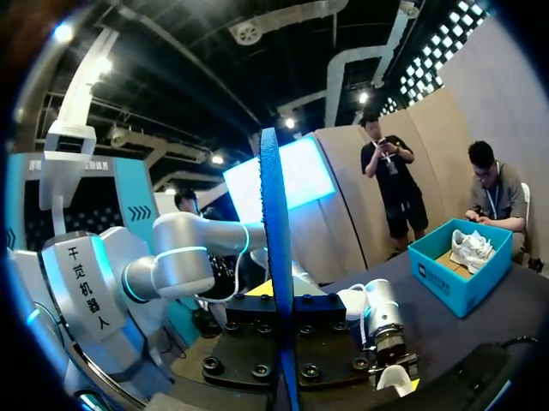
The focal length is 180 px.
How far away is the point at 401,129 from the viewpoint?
1842 mm

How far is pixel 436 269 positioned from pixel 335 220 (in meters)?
1.493

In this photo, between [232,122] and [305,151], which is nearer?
[305,151]

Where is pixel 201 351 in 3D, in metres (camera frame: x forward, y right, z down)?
(1.526, -1.055, 1.736)

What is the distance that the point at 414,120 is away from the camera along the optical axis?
1784 millimetres

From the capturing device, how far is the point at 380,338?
1.001 ft

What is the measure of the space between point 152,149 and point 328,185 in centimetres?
440.3

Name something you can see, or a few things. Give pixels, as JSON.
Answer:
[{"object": "insole", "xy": [273, 215]}]

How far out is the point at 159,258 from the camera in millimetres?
299

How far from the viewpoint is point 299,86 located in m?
3.837

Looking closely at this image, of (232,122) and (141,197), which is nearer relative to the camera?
(141,197)

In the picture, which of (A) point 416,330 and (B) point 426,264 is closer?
(A) point 416,330

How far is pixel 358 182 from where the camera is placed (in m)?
1.861

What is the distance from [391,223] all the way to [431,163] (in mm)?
1175

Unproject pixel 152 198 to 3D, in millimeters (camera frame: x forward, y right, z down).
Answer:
(2165, -2025, -189)

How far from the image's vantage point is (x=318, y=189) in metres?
1.824

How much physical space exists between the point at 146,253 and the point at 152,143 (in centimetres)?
443.9

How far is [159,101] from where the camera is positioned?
2492 millimetres
